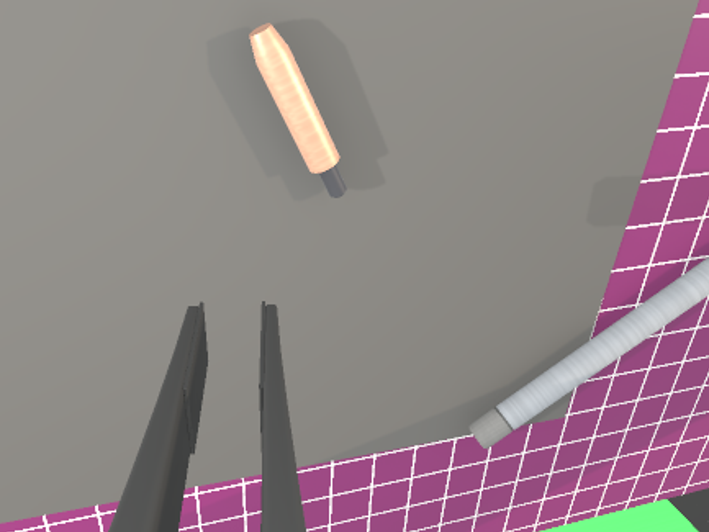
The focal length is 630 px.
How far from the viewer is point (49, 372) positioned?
18.5 cm

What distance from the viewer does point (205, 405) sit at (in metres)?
0.212

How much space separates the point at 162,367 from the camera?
0.650 feet

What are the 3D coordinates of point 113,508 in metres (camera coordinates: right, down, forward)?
(-0.088, 0.088, 0.220)

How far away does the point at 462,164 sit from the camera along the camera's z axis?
0.661 ft

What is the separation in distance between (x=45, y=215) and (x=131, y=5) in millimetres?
59

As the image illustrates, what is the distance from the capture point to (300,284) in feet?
0.661

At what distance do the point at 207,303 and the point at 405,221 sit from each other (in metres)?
0.068

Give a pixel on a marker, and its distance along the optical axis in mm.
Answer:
[621,338], 254 mm

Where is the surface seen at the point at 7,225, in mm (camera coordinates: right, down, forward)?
(-92, -11, 159)

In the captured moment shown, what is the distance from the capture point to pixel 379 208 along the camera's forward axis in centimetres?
19.8

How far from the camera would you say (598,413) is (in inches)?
11.43

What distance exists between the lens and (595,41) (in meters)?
0.197

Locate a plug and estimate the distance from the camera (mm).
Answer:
(297, 107), 163 mm
